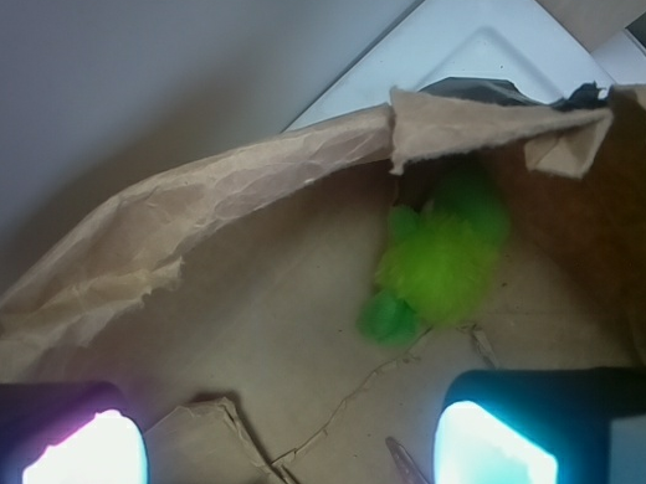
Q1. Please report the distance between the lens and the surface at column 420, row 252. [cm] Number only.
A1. 14.4

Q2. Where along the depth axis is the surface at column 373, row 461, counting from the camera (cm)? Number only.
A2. 17.6

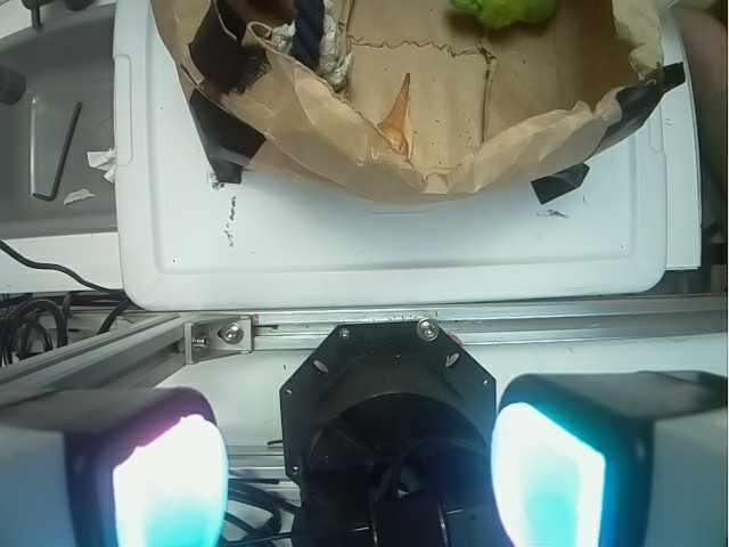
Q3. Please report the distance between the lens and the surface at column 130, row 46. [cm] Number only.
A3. 27.9

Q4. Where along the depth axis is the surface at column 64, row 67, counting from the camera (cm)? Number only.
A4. 28.7

